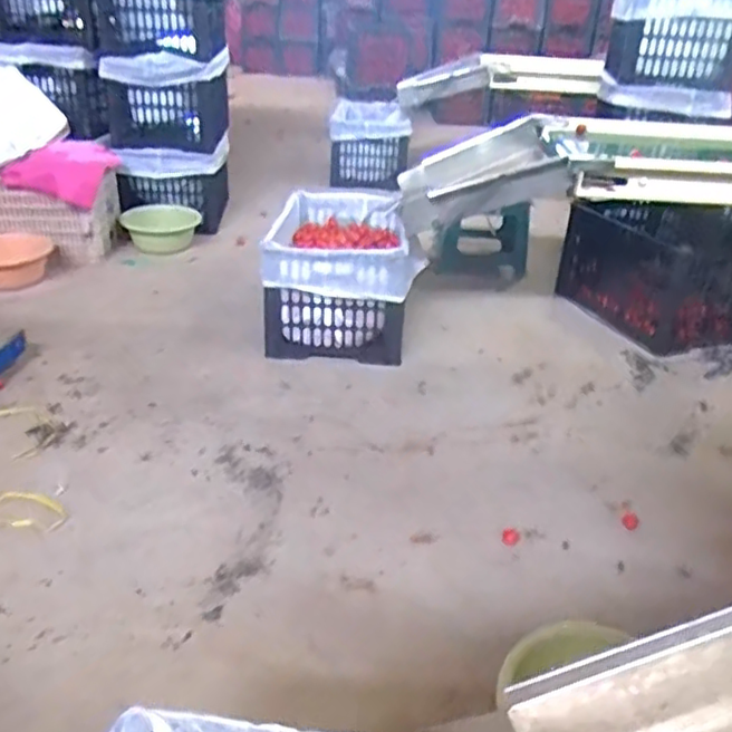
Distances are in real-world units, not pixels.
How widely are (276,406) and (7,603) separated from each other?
25.73 inches

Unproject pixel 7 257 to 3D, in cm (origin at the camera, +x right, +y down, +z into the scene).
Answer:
(-99.6, -30.2, 198.7)

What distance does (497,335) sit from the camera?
1.845 meters

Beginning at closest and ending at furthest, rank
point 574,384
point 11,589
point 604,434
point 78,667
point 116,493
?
point 78,667
point 11,589
point 116,493
point 604,434
point 574,384

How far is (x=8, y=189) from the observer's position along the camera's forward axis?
6.698 feet

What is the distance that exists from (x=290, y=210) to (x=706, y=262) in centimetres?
114.2

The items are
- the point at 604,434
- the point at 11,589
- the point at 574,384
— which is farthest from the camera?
the point at 574,384

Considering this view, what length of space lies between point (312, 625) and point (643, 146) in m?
1.530

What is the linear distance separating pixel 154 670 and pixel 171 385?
79.7cm

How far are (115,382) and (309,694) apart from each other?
965mm

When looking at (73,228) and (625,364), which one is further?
(73,228)

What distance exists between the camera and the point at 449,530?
1221mm

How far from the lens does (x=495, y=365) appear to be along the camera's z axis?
5.717ft

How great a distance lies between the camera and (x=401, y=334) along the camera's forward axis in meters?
1.790

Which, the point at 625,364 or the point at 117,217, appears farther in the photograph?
the point at 117,217

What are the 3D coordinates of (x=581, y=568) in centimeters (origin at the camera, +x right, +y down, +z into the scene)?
(35.3, 33.1, 117.0)

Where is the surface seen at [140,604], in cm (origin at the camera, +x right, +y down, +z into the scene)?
(-33.7, 35.6, 106.8)

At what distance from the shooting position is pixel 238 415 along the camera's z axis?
150.9 cm

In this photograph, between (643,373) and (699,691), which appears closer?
(699,691)

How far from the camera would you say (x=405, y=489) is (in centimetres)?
128.9

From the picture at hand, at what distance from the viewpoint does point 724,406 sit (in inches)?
62.43

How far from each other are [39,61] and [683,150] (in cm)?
191.1

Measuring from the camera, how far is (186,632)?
40.42 inches
